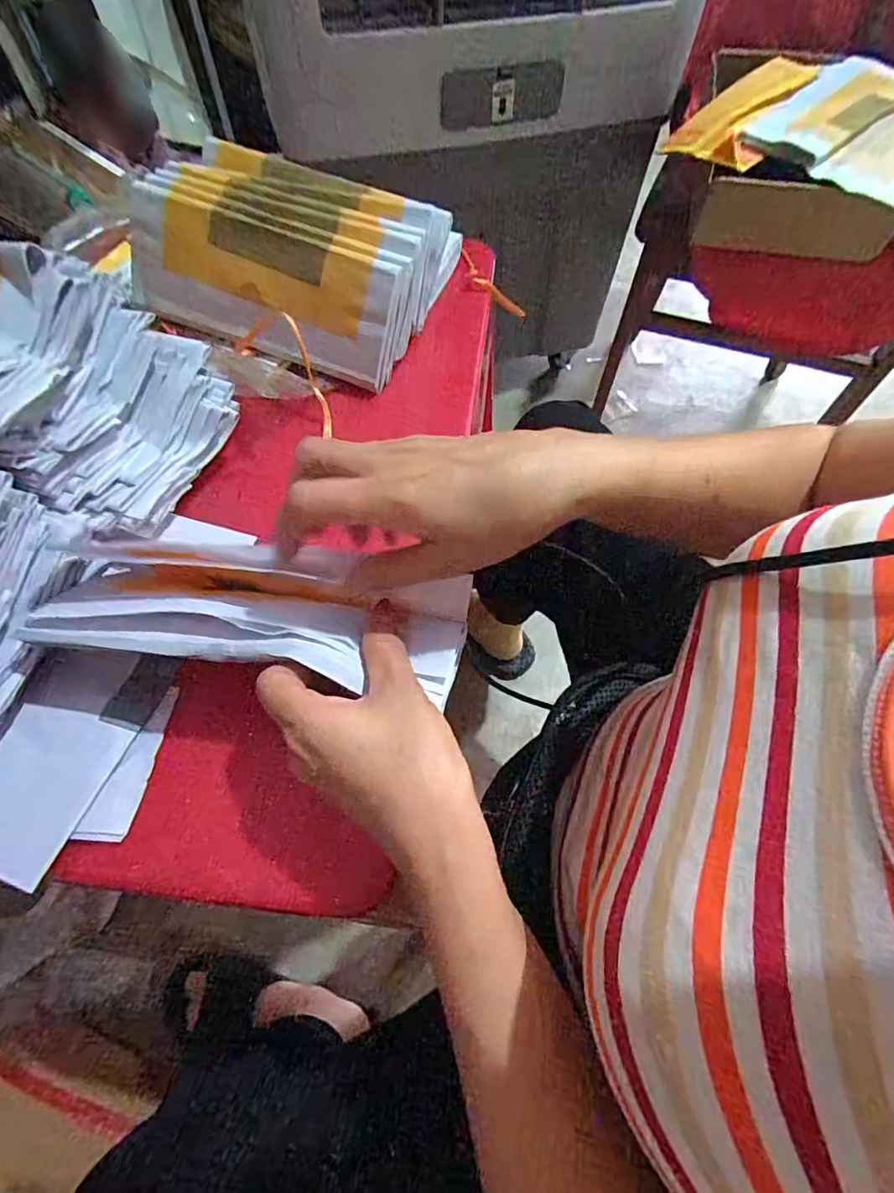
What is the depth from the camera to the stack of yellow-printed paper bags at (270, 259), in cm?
46.6
